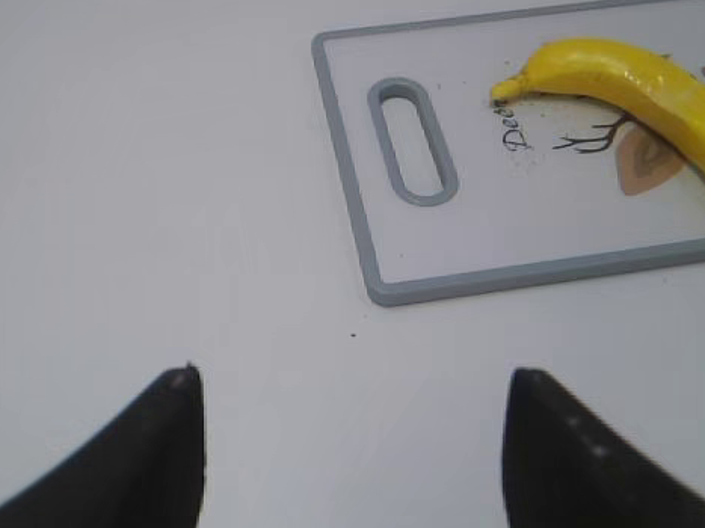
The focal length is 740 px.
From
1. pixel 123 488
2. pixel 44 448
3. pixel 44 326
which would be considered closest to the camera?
pixel 123 488

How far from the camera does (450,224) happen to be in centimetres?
42.1

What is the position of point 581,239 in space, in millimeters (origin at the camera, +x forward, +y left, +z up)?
(415, -128, 14)

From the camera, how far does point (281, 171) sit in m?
0.451

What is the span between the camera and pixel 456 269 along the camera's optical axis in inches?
15.90

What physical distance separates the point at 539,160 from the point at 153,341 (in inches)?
9.77

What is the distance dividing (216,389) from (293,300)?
0.205 feet

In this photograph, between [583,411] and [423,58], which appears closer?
[583,411]

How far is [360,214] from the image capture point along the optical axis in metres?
0.427

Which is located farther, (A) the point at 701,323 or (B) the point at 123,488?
(A) the point at 701,323

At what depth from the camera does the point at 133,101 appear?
1.596 feet

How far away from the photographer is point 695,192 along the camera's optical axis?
43.5 centimetres

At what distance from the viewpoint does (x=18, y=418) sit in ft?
1.174

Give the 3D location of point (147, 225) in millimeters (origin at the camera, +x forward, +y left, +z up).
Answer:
(426, 119, 22)

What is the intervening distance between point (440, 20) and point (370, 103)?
0.099m

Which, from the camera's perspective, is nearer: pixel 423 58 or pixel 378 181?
pixel 378 181

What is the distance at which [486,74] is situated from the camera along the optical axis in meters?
0.495

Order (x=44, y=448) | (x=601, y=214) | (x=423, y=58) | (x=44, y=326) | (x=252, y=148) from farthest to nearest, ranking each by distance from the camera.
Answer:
(x=423, y=58) → (x=252, y=148) → (x=601, y=214) → (x=44, y=326) → (x=44, y=448)

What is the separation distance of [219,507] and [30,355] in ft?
0.421

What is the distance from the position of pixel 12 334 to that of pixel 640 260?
335 millimetres

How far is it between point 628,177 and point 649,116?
0.138 ft

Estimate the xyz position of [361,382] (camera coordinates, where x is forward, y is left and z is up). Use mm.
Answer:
(370, -4, -58)

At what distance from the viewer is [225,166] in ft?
1.488
